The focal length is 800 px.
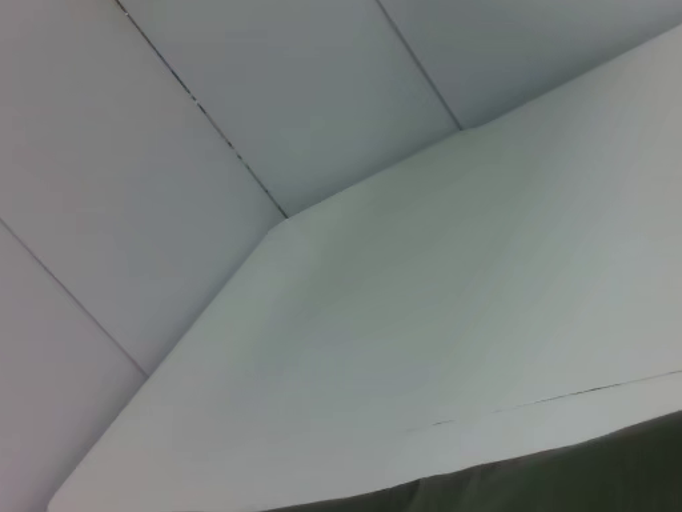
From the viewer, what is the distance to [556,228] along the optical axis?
2.228ft

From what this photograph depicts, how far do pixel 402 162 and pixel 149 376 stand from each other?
468 mm

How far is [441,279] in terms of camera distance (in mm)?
745

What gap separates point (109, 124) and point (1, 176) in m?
0.184

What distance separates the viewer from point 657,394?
1.434ft

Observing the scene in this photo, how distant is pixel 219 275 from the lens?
1251 mm

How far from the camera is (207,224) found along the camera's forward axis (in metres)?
1.255

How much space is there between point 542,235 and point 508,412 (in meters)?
0.221

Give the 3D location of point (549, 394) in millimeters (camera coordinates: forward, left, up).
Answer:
(497, -129, -85)

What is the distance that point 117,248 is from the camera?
1136 mm

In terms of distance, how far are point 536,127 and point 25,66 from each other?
67.0cm

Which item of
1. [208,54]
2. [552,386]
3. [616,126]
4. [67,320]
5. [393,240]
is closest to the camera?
[552,386]

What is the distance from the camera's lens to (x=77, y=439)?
1029 mm

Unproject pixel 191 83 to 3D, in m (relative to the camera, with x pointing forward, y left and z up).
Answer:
(1.255, 0.230, 0.266)

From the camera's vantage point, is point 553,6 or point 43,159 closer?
point 553,6

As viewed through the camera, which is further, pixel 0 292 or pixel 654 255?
pixel 0 292

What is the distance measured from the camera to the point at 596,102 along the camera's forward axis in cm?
86.6

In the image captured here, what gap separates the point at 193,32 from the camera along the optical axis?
1193 mm

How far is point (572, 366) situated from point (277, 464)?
26.3 cm

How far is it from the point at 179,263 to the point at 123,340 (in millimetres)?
151

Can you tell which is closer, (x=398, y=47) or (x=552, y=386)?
(x=552, y=386)

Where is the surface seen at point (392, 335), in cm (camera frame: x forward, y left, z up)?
(71.2, -4.5, -7.0)

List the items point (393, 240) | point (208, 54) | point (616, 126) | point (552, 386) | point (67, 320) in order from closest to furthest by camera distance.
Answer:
point (552, 386) → point (616, 126) → point (393, 240) → point (67, 320) → point (208, 54)
